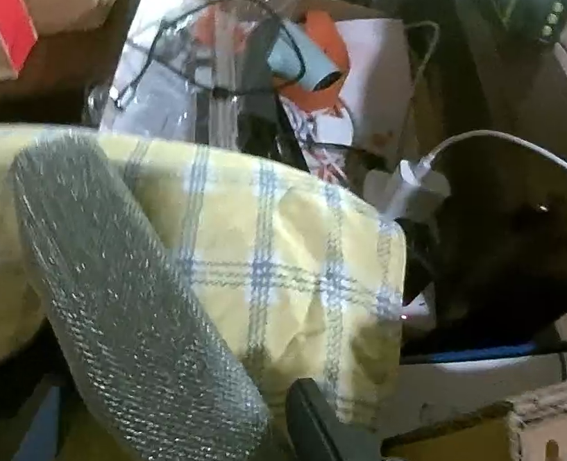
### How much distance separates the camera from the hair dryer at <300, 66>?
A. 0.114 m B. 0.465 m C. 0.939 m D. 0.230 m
B.

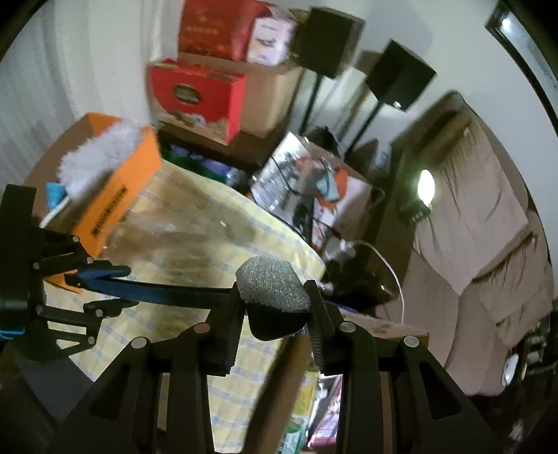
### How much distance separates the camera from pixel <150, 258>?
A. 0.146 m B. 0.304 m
B.

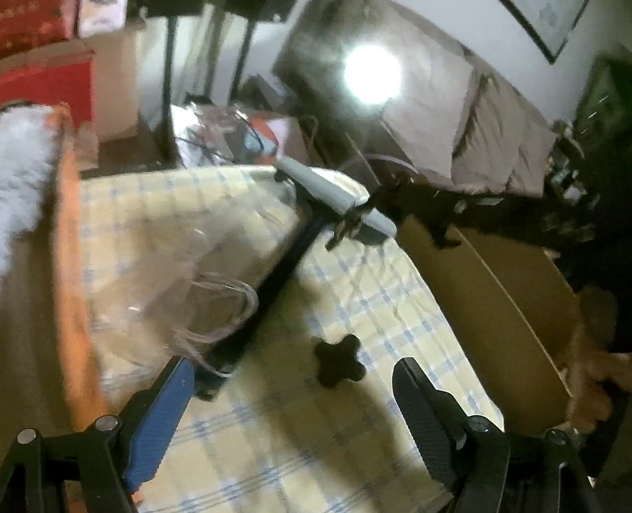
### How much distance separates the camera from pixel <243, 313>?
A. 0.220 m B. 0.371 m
A.

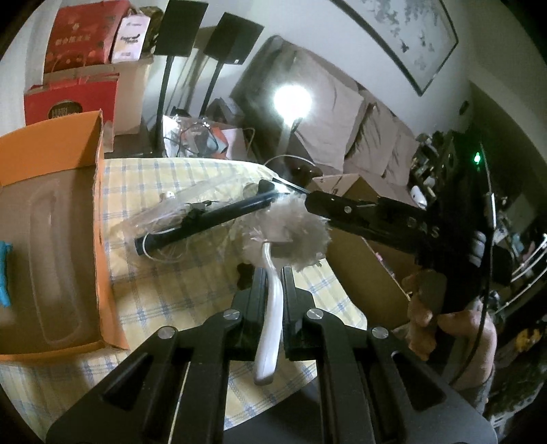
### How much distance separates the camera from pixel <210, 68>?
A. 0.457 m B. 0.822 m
B.

